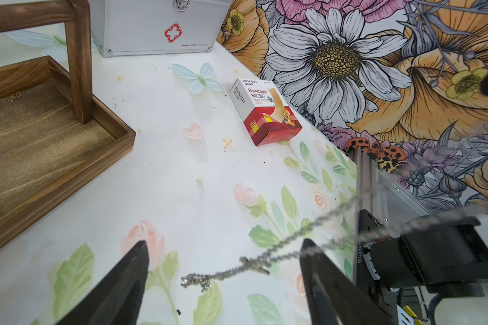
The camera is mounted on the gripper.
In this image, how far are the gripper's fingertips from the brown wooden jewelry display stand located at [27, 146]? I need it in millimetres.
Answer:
about 264 mm
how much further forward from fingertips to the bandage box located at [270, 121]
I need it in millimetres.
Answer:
about 298 mm
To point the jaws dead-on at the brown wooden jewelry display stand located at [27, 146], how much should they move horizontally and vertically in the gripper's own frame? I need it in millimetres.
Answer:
left by 224 mm; down by 25 mm
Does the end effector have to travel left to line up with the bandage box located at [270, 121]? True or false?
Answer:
false
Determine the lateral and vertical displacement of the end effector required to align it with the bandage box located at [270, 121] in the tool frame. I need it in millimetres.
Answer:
right by 84 mm; down by 64 mm
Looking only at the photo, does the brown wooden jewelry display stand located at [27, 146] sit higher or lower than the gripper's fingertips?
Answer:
higher
